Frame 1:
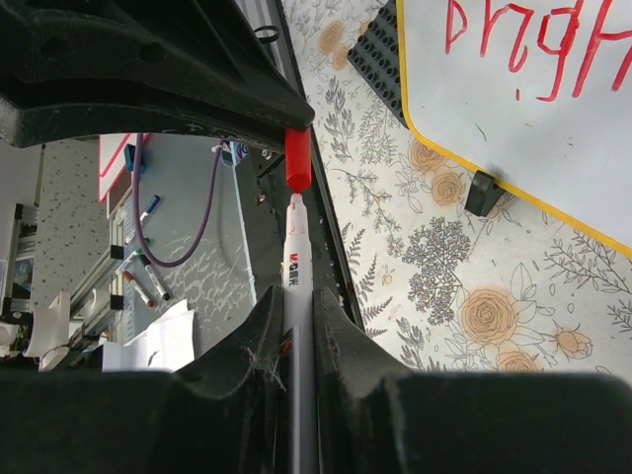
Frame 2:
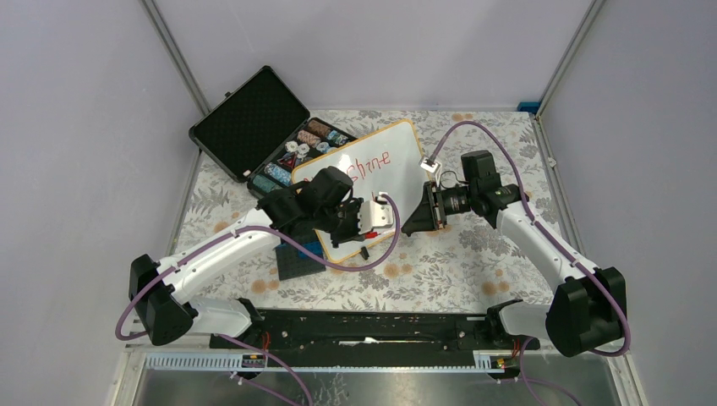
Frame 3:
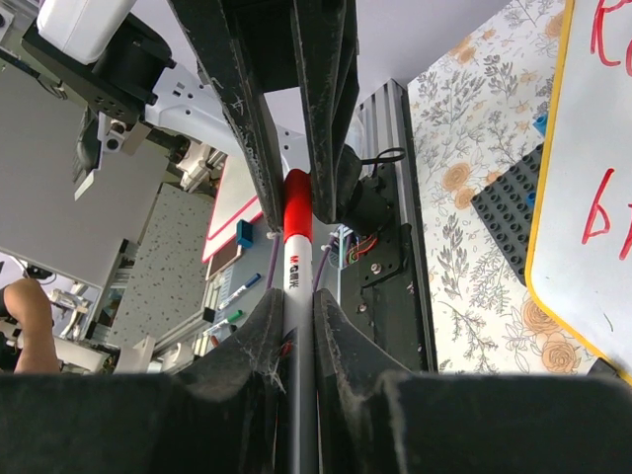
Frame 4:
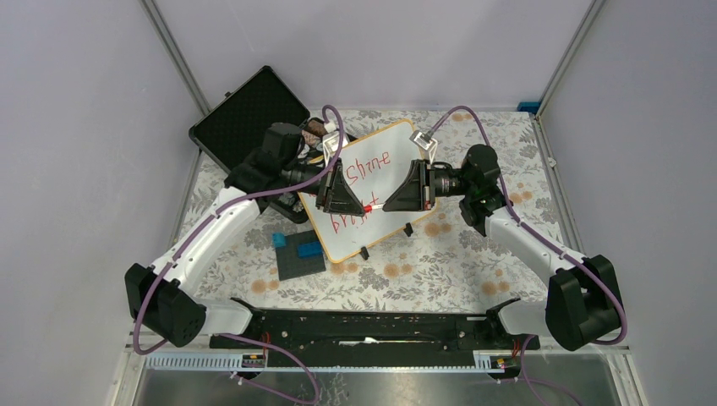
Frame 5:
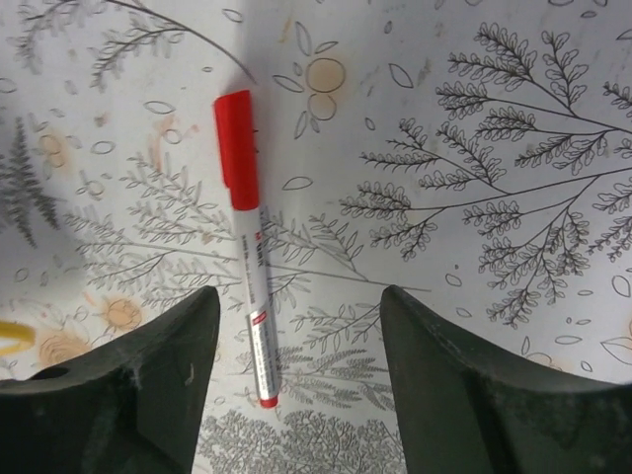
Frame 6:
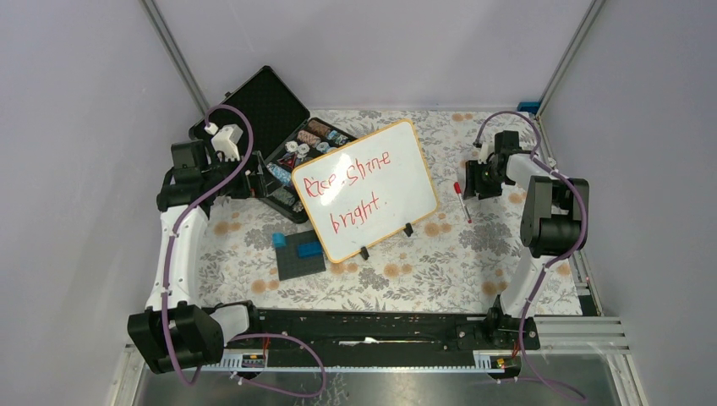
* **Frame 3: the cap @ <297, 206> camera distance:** 16.7 centimeters
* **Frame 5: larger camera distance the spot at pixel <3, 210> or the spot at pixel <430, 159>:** the spot at pixel <3, 210>
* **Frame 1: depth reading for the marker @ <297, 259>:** 14.9 centimeters
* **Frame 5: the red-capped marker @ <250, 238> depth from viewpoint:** 16.8 centimeters
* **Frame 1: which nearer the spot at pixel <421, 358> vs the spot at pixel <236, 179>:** the spot at pixel <421, 358>
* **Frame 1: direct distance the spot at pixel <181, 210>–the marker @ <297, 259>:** 57.7 centimeters
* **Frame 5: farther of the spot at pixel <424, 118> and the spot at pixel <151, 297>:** the spot at pixel <151, 297>
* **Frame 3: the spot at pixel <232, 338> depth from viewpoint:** 9.5 centimeters
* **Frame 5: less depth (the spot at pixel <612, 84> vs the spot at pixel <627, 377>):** the spot at pixel <612, 84>
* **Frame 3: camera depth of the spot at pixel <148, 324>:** 216.4 centimeters
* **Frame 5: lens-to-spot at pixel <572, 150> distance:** 13.7 centimeters
